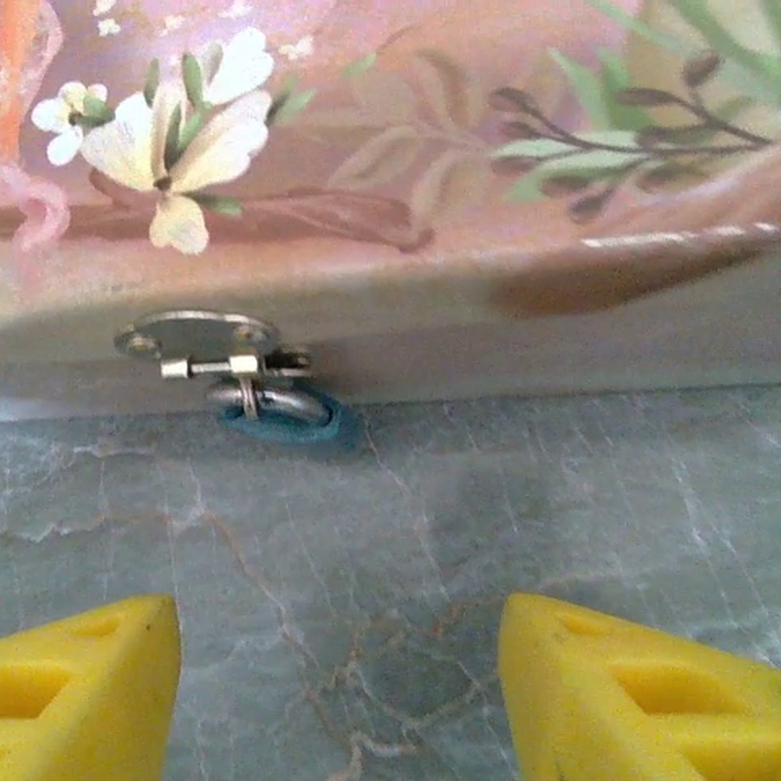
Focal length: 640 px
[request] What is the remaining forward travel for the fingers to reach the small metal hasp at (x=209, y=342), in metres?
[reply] 0.012 m ahead.
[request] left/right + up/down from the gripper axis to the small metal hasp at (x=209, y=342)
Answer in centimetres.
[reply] Shift 1.8 cm to the left and 4.0 cm up.
